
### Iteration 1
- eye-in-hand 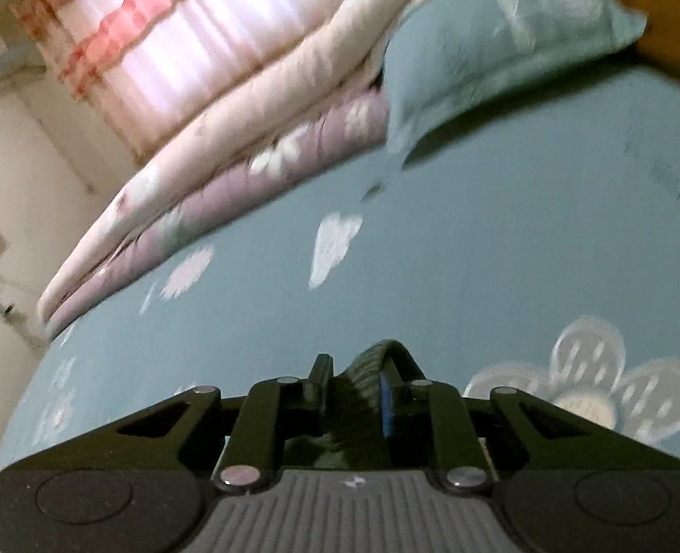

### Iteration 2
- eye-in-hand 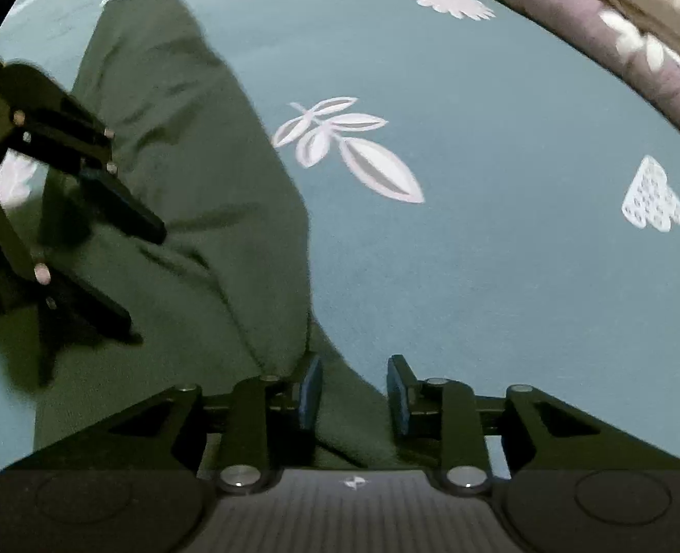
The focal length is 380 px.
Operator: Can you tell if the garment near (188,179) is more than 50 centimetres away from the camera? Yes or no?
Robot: no
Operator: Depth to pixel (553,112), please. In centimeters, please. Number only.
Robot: 31.0
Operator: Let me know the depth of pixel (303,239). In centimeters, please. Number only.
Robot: 20.0
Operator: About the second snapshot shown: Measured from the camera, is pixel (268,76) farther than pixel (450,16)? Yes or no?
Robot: no
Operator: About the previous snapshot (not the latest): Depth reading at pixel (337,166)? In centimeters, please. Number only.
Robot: 69.4
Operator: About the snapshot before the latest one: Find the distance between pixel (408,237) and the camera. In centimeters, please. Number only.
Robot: 42.0
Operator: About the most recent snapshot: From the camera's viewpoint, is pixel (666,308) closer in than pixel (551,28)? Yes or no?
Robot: yes
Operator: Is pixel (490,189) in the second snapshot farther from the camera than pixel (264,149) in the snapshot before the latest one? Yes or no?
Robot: no
